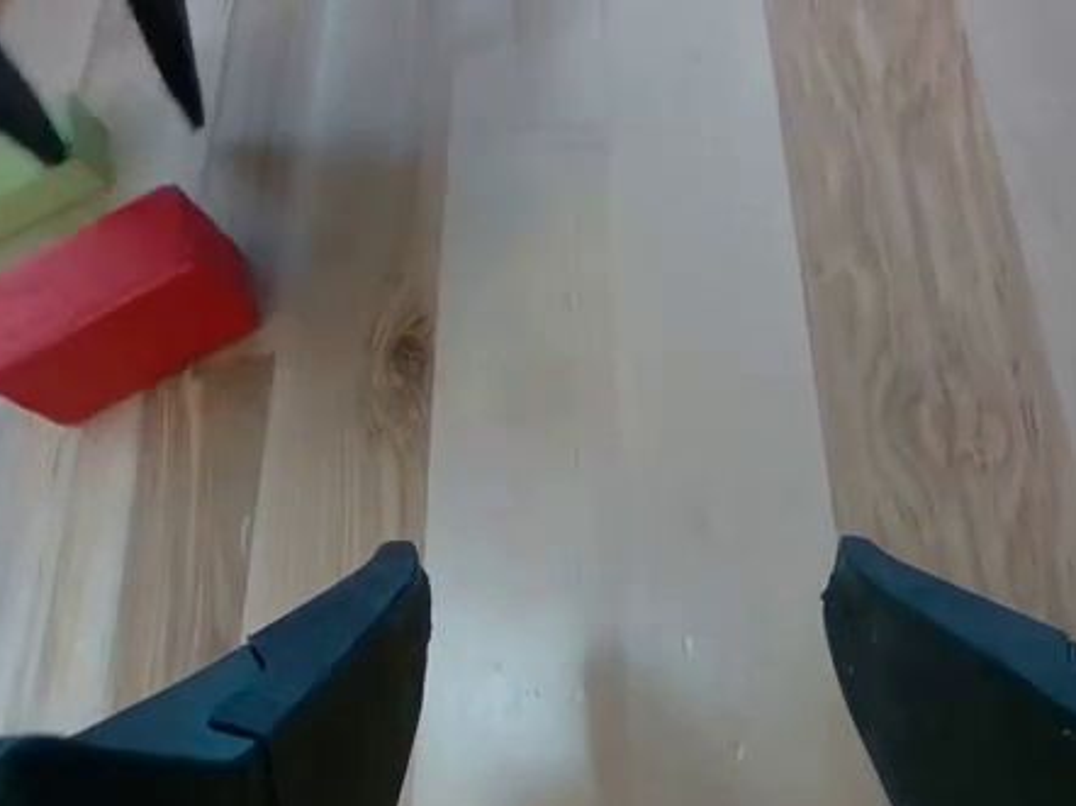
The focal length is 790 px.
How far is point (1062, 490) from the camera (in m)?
0.154
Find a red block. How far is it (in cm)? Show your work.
Position in the image: (93, 320)
Edge pixels: (68, 241), (145, 387)
Size in pixels = √((145 - 68)² + (387 - 241)²) = 165 px
Actual size ≈ 4.0 cm
Distance = focal length · actual size / size in pixels = 790 · 4.0 / 165 = 19.2 cm
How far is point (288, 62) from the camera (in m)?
0.243
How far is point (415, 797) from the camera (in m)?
0.159
